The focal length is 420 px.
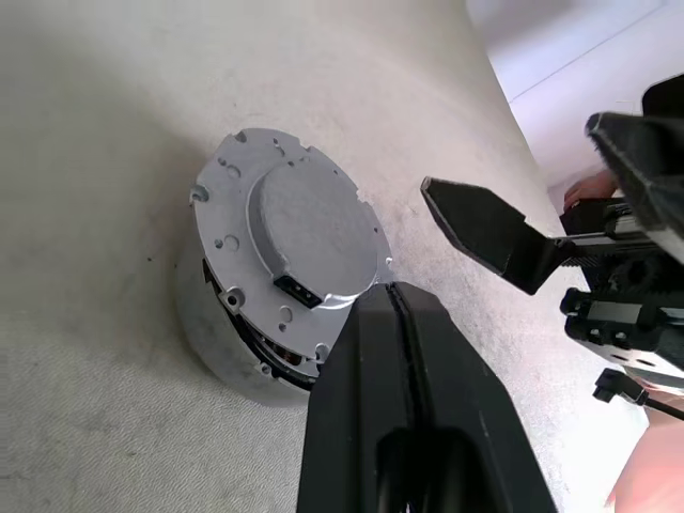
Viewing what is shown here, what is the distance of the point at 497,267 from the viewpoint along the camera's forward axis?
0.17 m

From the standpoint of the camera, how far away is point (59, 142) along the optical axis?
0.448 ft

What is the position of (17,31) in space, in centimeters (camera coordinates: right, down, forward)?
(-11.1, -7.7, 14.0)

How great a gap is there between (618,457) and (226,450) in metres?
0.40

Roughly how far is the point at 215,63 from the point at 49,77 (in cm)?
8.3

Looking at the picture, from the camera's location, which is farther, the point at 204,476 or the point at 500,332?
the point at 500,332

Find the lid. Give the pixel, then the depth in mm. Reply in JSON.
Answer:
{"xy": [290, 257], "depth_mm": 125}

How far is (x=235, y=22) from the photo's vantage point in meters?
0.23

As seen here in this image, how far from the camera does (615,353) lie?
0.16m

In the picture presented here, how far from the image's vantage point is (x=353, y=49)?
33.0 centimetres

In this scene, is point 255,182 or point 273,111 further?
point 273,111

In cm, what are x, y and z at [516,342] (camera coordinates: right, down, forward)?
(13.1, 6.5, 31.8)

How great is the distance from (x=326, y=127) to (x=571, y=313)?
167 mm

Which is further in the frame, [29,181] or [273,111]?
[273,111]

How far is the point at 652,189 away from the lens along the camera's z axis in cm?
9.0

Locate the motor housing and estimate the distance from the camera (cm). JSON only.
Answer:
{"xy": [231, 353], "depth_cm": 12.5}

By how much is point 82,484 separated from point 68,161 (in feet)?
0.32

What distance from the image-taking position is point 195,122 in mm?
183

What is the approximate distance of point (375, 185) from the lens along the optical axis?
26.6 centimetres
